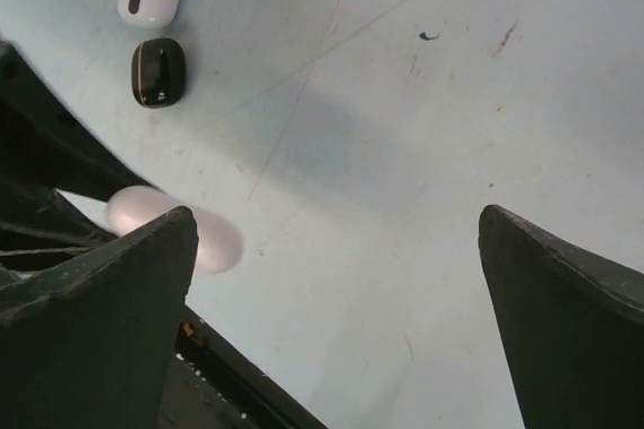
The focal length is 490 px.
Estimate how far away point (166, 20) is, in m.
0.380
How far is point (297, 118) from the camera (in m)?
0.337
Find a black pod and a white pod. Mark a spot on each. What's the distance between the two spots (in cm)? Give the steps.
Black pod: pixel (159, 66), depth ≈ 36.5 cm
White pod: pixel (138, 203), depth ≈ 22.5 cm
Offset in the image plane ≈ 9.9 cm
Depth offset = 36.5 - 22.5 = 14.0 cm
Distance = √(offset in the image plane² + depth offset²) = √(9.9² + 14.0²) = 17.1 cm
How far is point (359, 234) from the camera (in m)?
0.312
